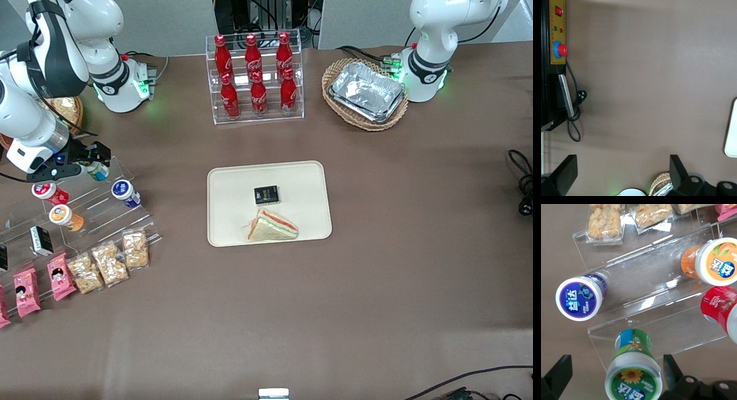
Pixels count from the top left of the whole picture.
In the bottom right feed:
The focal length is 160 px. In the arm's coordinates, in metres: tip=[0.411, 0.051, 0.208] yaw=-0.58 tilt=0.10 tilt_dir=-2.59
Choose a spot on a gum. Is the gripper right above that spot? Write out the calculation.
Gum: at (633, 378)
Where the gripper would land: (619, 356)
Offset right in the image ≈ 0.014 m
Offset up in the image ≈ -0.014 m
Image right, in the arm's axes = (cos(yaw), sin(yaw)) = (cos(-0.58), sin(-0.58)) = (0.836, -0.548)
Image up, in the arm's axes = (-sin(yaw), cos(yaw)) = (0.548, 0.836)
Move = offset right * image right + offset up * image up = 0.014 * (0.836, -0.548) + (-0.014) * (0.548, 0.836) = (0.004, -0.019) m
Goal = tip + move = (0.411, 0.051) + (0.004, -0.019) = (0.415, 0.032) m
Length of the move = sqrt(0.004^2 + (-0.019)^2) = 0.019 m
Lined up (within 0.02 m)? 0.019 < 0.02, so yes
